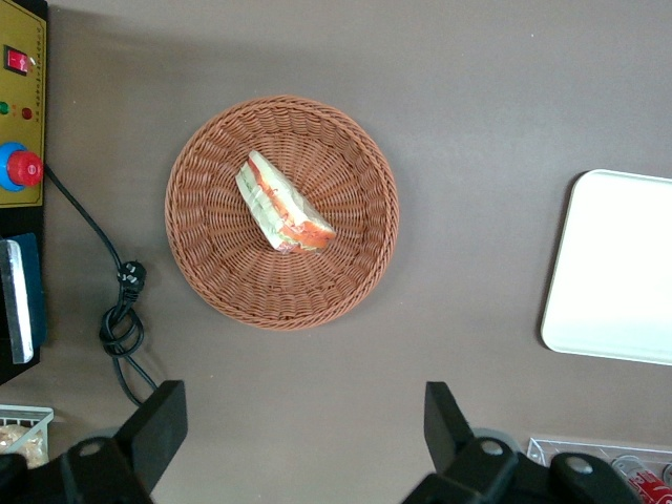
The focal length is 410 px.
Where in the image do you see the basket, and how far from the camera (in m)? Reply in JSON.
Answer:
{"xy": [204, 264], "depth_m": 0.538}

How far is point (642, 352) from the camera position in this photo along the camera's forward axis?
601 millimetres

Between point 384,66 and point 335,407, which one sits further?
point 335,407

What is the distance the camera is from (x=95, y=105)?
0.538 m

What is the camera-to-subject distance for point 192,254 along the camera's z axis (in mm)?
529

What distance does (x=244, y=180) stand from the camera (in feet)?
1.660

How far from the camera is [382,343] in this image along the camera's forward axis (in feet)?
1.957

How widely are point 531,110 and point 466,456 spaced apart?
0.556 meters

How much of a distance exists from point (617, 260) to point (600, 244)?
3.7cm

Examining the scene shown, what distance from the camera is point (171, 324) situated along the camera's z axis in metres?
0.588

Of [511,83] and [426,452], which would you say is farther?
[426,452]

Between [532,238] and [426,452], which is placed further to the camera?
[426,452]

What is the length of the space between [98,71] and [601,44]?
26.01 inches

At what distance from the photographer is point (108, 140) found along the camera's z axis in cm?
54.5

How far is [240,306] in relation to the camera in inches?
21.23

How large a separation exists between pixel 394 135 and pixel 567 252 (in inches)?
11.66

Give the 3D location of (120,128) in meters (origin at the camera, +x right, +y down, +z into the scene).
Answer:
(-0.293, -0.173, 0.543)

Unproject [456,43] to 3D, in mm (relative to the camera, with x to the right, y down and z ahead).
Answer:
(153, -280, 530)
